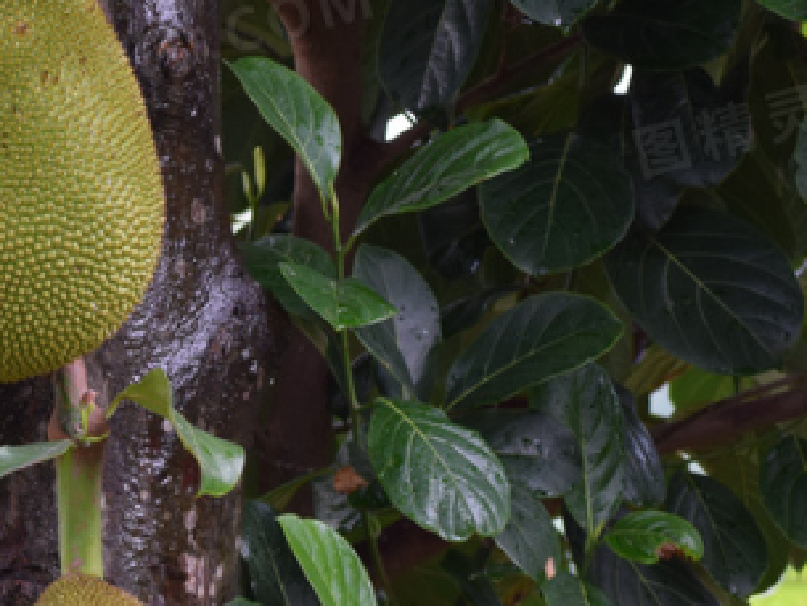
- How far off is the fruit stem seen at (80,475) from the surface at (623,231) in metres? A rough figure will do.
- Approx. 0.5 m
- How far would I have to move to get from the surface at (212,519) to the surface at (519,210) in a straight line in metres? A rough figure will do.
- Approx. 0.3 m
- Determine whether the fruit stem is located at a distance greater than 3.7 m from the camera.
- No
- Estimate how far from the lens the surface at (623,231) is. Use metres. A rough figure will do.
- Approx. 1.8 m
- Give me the depth of the surface at (165,321). Use metres. A rough figure will do.
- Approx. 1.8 m
- From this vantage point, how far off is the surface at (519,210) in metres? A rough figure will do.
- Approx. 1.9 m
- Depth to the surface at (212,519), please. Use metres. A rough figure will do.
- Approx. 1.8 m
